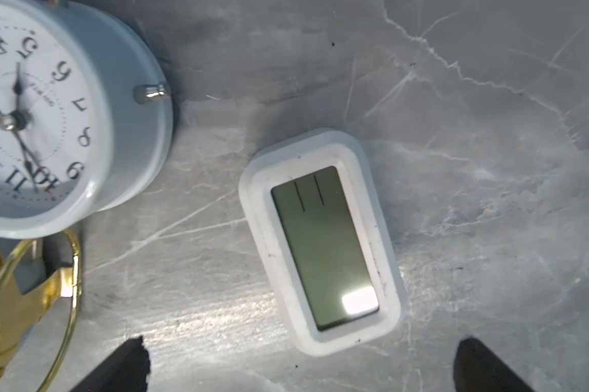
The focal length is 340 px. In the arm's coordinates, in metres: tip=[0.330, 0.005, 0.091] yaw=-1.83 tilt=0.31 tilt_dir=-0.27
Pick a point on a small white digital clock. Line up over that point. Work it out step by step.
Small white digital clock: pixel (322, 243)
Where the gripper would land: (303, 270)
Gap right in the picture ~ 0.007 m
Gap up in the picture ~ 0.011 m
Picture right, in the arm's axes = (cos(yaw), sin(yaw)) = (cos(-1.83), sin(-1.83)) = (-0.256, -0.967)
Picture up, in the arm's axes = (-sin(yaw), cos(yaw)) = (0.967, -0.256)
Move = gap right * picture right + gap up * picture up = 0.007 * (-0.256, -0.967) + 0.011 * (0.967, -0.256) = (0.009, -0.010) m
Target = tip + move = (0.330, 0.005) + (0.009, -0.010) = (0.339, -0.005) m
Length of the move = sqrt(0.009**2 + (-0.010)**2) = 0.013 m
Lined up before the move (within 0.02 m)? 0.013 < 0.02, so yes
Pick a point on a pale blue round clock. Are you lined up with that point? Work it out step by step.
Pale blue round clock: pixel (29, 113)
Where the gripper would land: (303, 270)
Gap right in the picture ~ -0.102 m
Gap up in the picture ~ 0.061 m
Picture right, in the arm's axes = (cos(yaw), sin(yaw)) = (cos(-1.83), sin(-1.83)) = (-0.256, -0.967)
Picture up, in the arm's axes = (-sin(yaw), cos(yaw)) = (0.967, -0.256)
Move = gap right * picture right + gap up * picture up = -0.102 * (-0.256, -0.967) + 0.061 * (0.967, -0.256) = (0.085, 0.083) m
Target = tip + move = (0.330, 0.005) + (0.085, 0.083) = (0.415, 0.088) m
Length of the move = sqrt(0.085**2 + 0.083**2) = 0.119 m
Lined up (within 0.02 m)? 0.119 >= 0.02, so no
